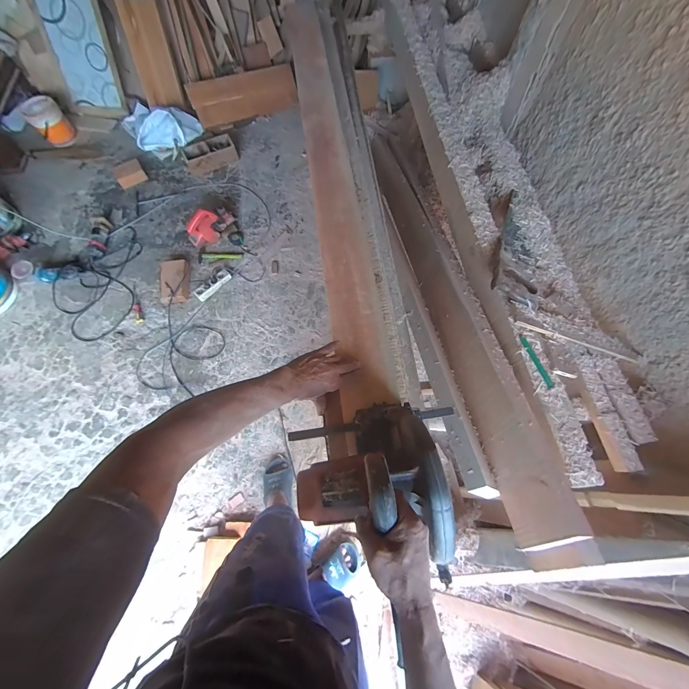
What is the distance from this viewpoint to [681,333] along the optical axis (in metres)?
0.684

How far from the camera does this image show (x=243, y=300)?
1.589m

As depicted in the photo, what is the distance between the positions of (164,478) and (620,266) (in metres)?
1.058

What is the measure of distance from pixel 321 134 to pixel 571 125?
0.702 m

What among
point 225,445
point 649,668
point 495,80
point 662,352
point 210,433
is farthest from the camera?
point 225,445

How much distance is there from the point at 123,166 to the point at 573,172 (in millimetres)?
2342

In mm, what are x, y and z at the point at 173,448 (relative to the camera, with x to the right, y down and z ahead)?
(-175, 107, 317)

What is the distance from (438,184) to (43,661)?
1.224 metres

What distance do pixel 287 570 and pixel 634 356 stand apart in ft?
3.012

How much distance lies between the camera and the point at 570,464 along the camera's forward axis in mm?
613

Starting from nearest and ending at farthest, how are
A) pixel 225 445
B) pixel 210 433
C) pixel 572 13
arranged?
1. pixel 210 433
2. pixel 572 13
3. pixel 225 445

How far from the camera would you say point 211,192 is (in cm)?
185.8

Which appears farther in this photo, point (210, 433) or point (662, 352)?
point (662, 352)

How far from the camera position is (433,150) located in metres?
1.038

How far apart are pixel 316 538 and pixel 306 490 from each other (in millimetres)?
916

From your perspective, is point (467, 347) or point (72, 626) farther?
point (467, 347)

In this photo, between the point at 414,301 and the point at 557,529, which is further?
the point at 414,301

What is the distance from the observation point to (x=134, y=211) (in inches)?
71.03

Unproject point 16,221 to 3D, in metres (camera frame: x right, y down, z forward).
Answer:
(-1.807, -0.680, 1.705)

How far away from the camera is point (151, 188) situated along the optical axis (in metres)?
1.880

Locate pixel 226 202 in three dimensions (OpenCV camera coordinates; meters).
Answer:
(-0.701, -0.838, 1.829)

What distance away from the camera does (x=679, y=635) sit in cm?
65.8

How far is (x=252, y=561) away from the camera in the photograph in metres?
0.580
